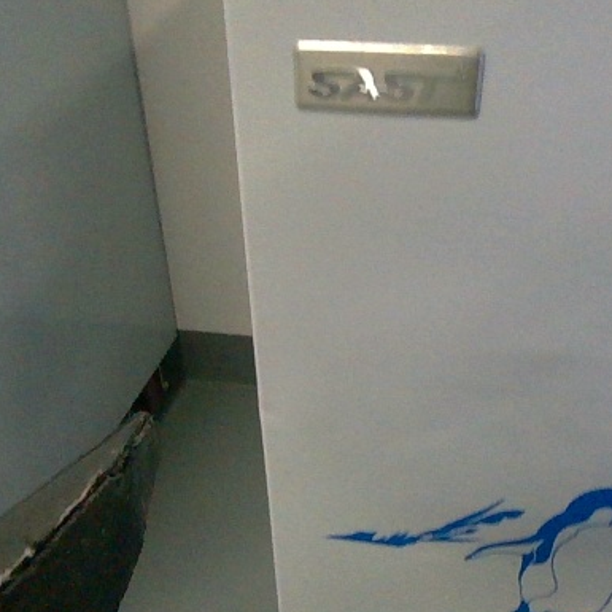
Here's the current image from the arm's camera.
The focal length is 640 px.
Where's the blue penguin at x=579, y=557 relative to the claw, left or right? -> right
What is the remaining forward travel for the fingers to reach the blue penguin at x=579, y=557? -> Close to 160 mm.
Up-down offset from the TCP line to the blue penguin at x=579, y=557, per the wrist camera? -> Target offset 229 mm down.
